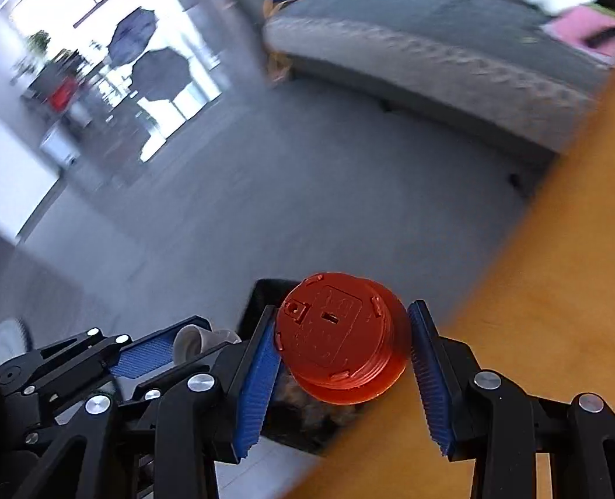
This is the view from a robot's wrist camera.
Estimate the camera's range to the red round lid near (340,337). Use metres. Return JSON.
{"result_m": 0.10}

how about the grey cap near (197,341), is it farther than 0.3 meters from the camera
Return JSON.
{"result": false}

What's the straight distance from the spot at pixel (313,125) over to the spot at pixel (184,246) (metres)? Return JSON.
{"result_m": 0.72}

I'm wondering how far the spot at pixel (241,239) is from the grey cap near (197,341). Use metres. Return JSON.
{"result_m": 1.11}

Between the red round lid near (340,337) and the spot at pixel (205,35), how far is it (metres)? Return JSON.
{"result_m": 3.76}

